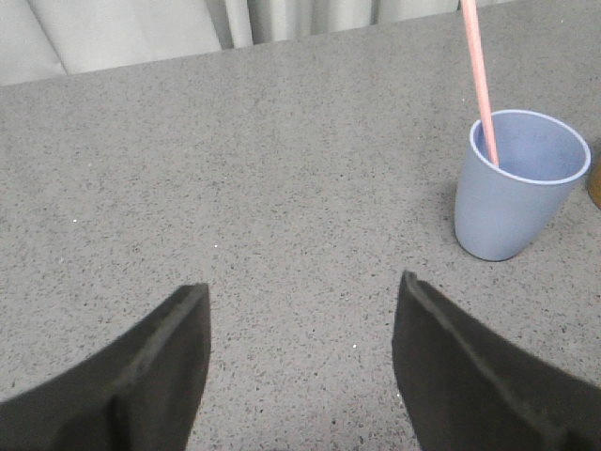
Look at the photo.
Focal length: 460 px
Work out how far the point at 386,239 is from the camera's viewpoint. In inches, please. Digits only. 15.7
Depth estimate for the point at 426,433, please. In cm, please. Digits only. 9.6
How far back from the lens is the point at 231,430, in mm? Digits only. 300
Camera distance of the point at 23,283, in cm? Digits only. 37.9
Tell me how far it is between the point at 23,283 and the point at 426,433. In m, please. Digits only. 0.380
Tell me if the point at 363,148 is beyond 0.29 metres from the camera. yes
